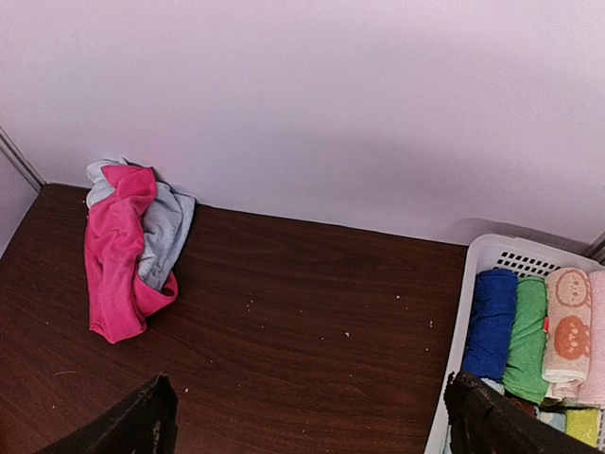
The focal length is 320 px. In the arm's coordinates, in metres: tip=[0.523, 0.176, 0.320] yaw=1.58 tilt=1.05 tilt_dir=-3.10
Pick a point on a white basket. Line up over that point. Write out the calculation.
White basket: pixel (526, 257)
Going straight down, the gripper lands at: (328, 421)
Gap right in the image ≈ 0.255 m
Gap up in the image ≈ 0.153 m
Image right, in the arm's axes = (cos(yaw), sin(yaw)) = (cos(1.58), sin(1.58)) = (-0.009, 1.000)
Image up, in the arm's axes = (-sin(yaw), cos(yaw)) = (-1.000, -0.009)
Move = gap right · image right + gap up · image up = 0.255 · (-0.009, 1.000) + 0.153 · (-1.000, -0.009) = (-0.155, 0.254) m
Target = tip + move = (0.523, 0.176) + (-0.155, 0.254) = (0.368, 0.430) m
Length of the move = √((-0.155)² + 0.254²) = 0.298 m
Lined up before the move (within 0.02 m)? 0.298 ≥ 0.02, so no
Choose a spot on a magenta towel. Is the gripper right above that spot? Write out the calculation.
Magenta towel: pixel (123, 300)
Going straight down, the gripper lands at: (328, 421)
Gap right in the image ≈ -0.259 m
Gap up in the image ≈ 0.128 m
Image right, in the arm's axes = (cos(yaw), sin(yaw)) = (cos(1.58), sin(1.58)) = (-0.009, 1.000)
Image up, in the arm's axes = (-sin(yaw), cos(yaw)) = (-1.000, -0.009)
Move = gap right · image right + gap up · image up = -0.259 · (-0.009, 1.000) + 0.128 · (-1.000, -0.009) = (-0.126, -0.260) m
Target = tip + move = (0.523, 0.176) + (-0.126, -0.260) = (0.397, -0.084) m
Length of the move = √((-0.126)² + (-0.260)²) = 0.289 m
Lined up (within 0.02 m)? 0.289 ≥ 0.02, so no
